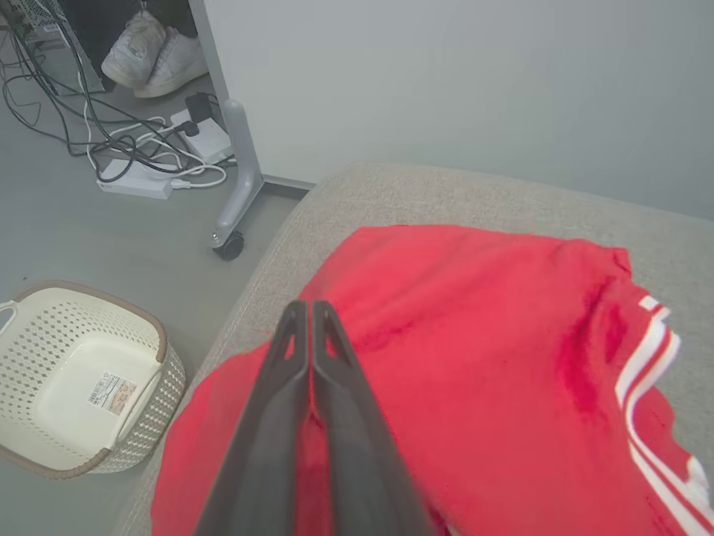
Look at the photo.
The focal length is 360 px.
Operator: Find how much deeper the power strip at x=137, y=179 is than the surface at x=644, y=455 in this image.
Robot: 67.8 centimetres
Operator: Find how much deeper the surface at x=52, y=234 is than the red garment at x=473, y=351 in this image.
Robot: 60.1 centimetres
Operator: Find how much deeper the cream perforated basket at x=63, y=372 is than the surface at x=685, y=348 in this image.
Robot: 33.7 centimetres
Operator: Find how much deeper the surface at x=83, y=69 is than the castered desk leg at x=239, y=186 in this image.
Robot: 24.4 centimetres
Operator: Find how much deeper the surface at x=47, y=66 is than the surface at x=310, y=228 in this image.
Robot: 67.8 centimetres
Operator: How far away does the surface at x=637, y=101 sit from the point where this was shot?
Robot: 47.3 centimetres
